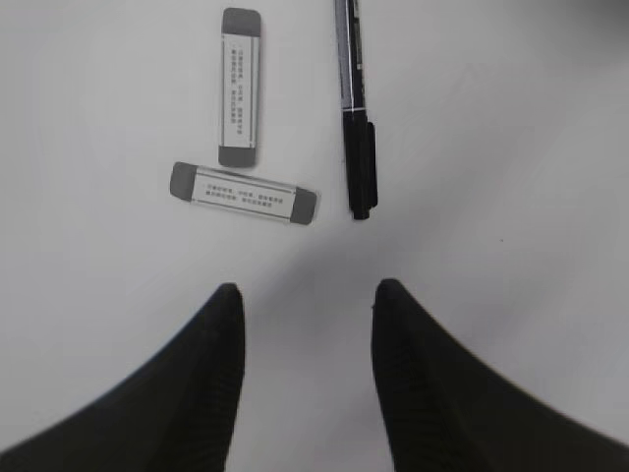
How wide should I open the fingers to get around the eraser seen at (195, 184)?
About 0.6 in.
What is the real-world size of the eraser seen at (195, 184) at its longest?
About 2.5 in.
